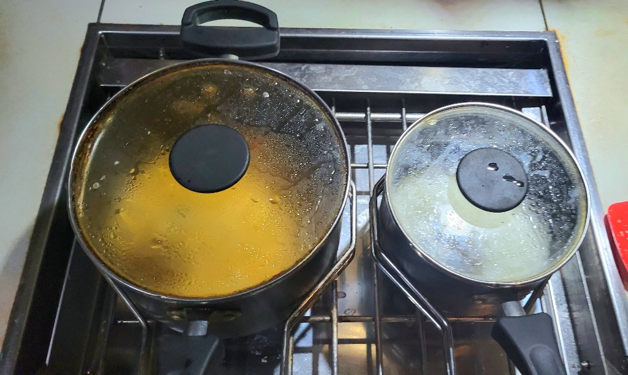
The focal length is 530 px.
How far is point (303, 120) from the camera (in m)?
0.489
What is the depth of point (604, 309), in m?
0.535
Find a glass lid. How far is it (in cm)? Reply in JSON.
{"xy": [220, 152], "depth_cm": 45.6}
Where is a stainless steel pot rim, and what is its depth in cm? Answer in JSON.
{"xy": [200, 299], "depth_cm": 41.8}
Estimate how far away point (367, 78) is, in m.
0.641
